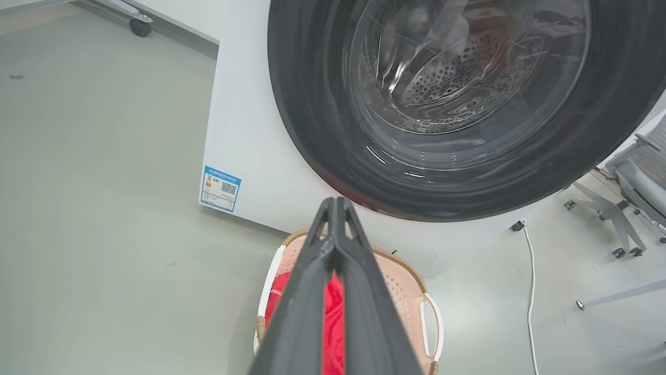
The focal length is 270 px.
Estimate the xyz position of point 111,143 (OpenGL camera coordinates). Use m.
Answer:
(-0.496, 0.100, -0.580)

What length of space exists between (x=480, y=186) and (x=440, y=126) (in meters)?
0.123

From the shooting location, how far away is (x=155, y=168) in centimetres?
59.4

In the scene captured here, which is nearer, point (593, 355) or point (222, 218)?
point (222, 218)

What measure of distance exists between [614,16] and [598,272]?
5.282 ft

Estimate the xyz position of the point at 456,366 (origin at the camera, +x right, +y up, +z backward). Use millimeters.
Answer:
(292, -421, -595)

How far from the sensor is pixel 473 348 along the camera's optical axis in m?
0.651

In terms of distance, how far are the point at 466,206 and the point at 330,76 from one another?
31.8 cm

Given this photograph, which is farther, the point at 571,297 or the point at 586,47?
the point at 571,297

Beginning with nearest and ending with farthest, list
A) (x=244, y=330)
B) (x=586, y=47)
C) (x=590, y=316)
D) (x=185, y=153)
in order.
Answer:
1. (x=586, y=47)
2. (x=244, y=330)
3. (x=185, y=153)
4. (x=590, y=316)

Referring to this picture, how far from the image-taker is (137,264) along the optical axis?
1.468 ft

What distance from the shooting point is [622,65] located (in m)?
0.305

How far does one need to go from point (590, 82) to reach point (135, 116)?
899mm

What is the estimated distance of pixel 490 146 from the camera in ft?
1.419

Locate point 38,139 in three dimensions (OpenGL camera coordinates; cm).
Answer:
(-59.8, 9.9, -50.6)

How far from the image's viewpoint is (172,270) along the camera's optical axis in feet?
1.538

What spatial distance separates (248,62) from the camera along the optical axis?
1.265ft

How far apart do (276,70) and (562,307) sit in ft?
4.245

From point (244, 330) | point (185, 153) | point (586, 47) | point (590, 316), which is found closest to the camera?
point (586, 47)

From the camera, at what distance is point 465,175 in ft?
1.461

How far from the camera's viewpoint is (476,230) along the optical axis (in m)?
0.552

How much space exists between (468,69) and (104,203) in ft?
2.228

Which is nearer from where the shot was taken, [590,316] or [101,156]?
[101,156]
